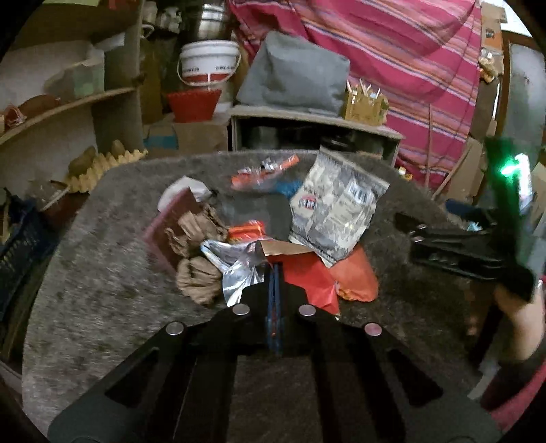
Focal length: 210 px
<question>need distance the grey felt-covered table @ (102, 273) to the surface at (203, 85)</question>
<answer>90.9 cm</answer>
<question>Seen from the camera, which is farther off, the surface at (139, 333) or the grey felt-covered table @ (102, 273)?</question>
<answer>the grey felt-covered table @ (102, 273)</answer>
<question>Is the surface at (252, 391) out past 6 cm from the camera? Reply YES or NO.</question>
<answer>YES</answer>
